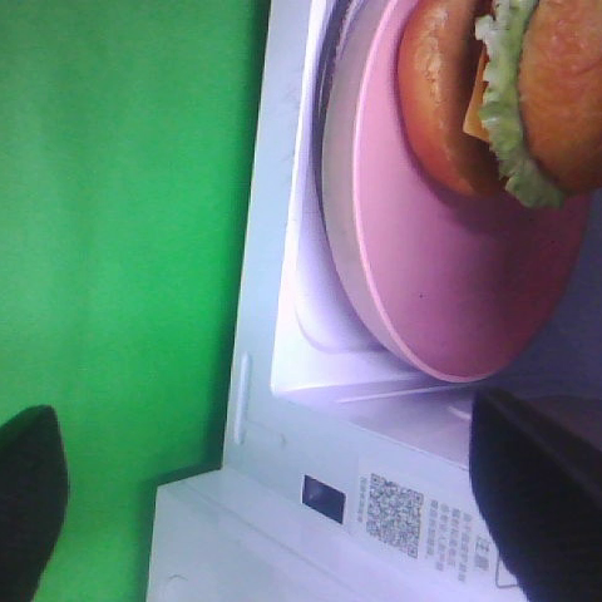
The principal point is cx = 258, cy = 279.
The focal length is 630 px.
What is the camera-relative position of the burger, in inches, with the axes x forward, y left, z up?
(9.6, -4.1, 2.7)
